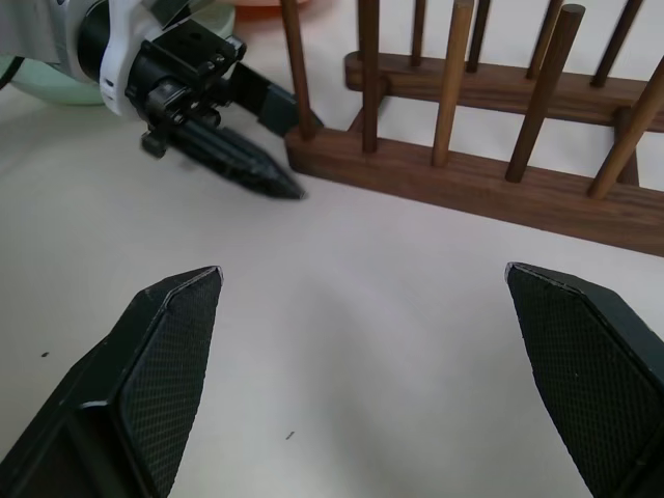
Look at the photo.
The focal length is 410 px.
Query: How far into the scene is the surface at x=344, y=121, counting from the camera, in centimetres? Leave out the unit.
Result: 26
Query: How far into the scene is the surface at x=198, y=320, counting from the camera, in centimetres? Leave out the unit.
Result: 9
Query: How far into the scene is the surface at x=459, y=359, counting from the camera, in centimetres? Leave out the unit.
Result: 16
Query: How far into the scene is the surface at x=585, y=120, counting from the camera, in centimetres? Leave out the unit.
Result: 24
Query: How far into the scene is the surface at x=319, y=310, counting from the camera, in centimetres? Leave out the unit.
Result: 18
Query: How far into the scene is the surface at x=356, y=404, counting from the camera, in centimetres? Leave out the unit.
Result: 15
